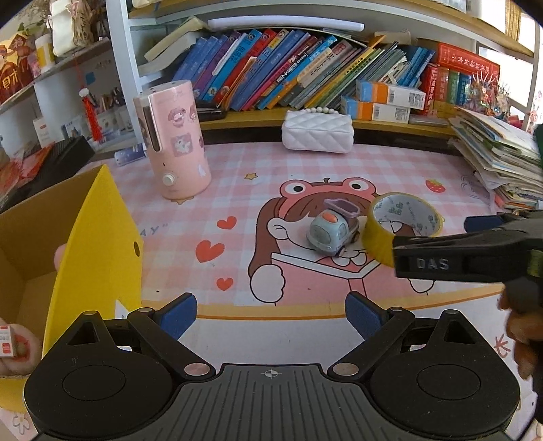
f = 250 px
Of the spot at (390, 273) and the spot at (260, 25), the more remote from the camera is the spot at (260, 25).
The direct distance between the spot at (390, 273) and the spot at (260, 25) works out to 49 cm.
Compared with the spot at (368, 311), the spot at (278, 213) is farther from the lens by 21 cm.
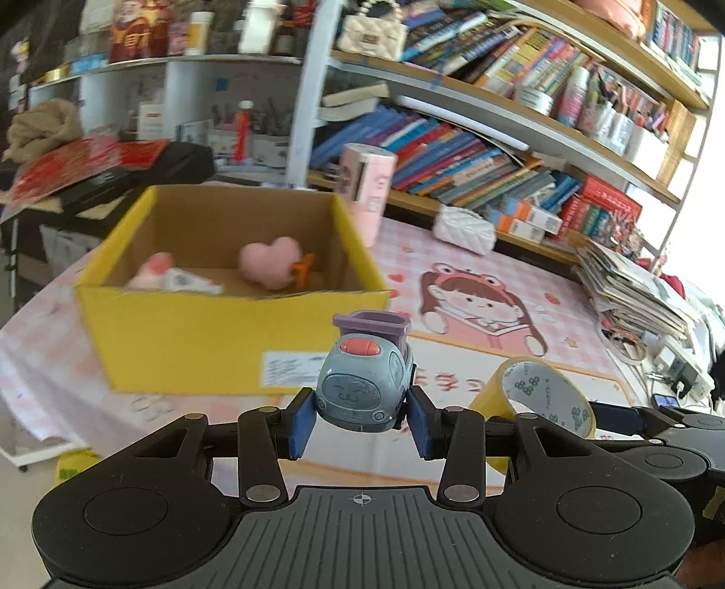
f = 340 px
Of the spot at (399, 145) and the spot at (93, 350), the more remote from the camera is the spot at (399, 145).
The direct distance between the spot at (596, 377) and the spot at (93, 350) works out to 66 cm.
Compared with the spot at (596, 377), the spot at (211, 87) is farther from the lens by 36 cm.
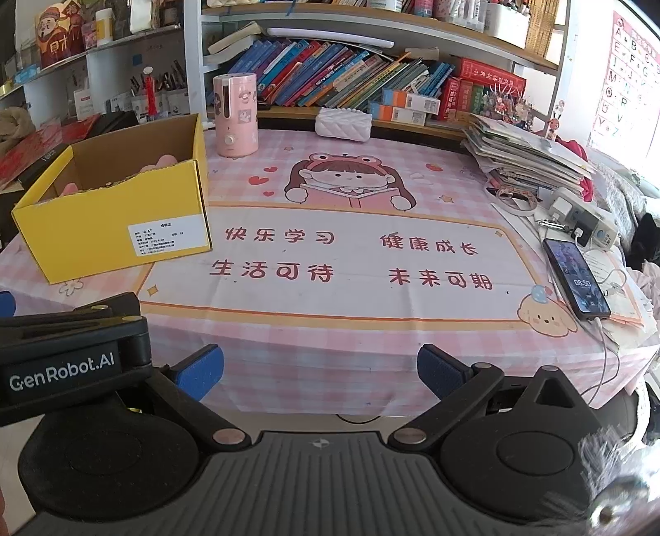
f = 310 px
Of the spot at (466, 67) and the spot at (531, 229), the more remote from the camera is the spot at (466, 67).
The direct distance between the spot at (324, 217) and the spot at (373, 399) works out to 24 cm.
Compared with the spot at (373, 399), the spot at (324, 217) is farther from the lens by 11 cm.
